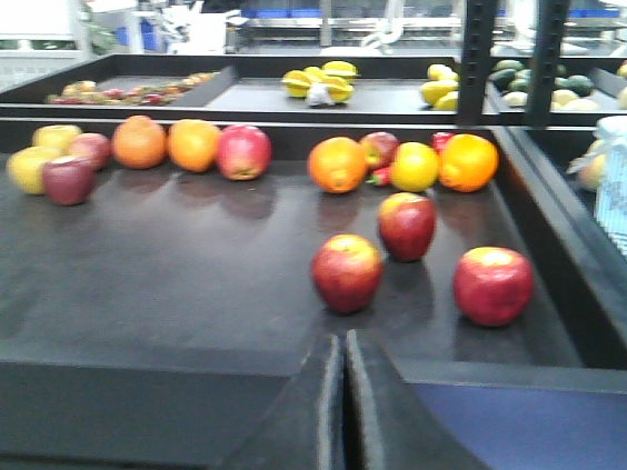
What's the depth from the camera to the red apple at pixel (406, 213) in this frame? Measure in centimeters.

66.4 cm or so.

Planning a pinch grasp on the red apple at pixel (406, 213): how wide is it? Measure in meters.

That'd be about 0.070 m.

